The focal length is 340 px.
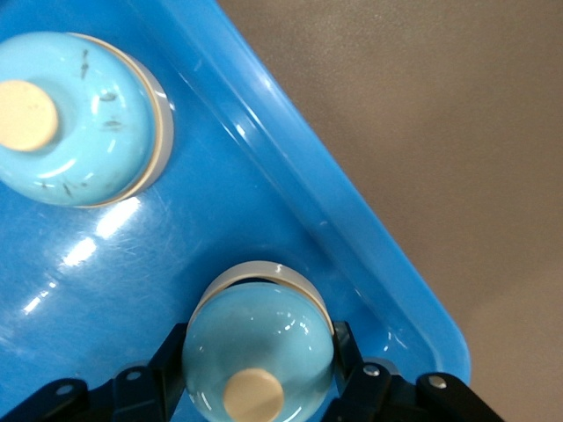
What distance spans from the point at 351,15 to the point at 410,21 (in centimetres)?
2.5

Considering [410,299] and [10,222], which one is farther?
[10,222]

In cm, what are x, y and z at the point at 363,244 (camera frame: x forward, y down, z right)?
(12.3, 1.2, 2.9)

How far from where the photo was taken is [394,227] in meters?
0.16

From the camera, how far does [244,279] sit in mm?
137

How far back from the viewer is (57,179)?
0.356 ft

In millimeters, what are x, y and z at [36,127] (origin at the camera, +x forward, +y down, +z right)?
(98, -25, -72)

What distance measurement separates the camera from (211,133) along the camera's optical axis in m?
0.14

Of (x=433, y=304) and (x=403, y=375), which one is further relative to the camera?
(x=403, y=375)

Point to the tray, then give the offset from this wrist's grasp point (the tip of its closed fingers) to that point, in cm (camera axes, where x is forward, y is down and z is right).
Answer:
[352, 229], offset (-4.2, -5.4, 3.5)

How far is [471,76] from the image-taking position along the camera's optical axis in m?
0.14

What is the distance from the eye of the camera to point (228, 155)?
0.14m

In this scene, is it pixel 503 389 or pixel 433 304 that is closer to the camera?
pixel 433 304

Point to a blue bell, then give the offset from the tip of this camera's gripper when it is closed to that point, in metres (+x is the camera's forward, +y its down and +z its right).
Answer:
(257, 354), offset (-0.051, -0.012, 0.002)

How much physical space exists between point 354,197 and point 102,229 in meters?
0.11

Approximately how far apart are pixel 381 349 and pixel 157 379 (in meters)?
0.10

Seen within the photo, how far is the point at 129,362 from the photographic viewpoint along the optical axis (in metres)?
0.16

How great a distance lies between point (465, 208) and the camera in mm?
156

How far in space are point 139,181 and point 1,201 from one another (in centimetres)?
7.0
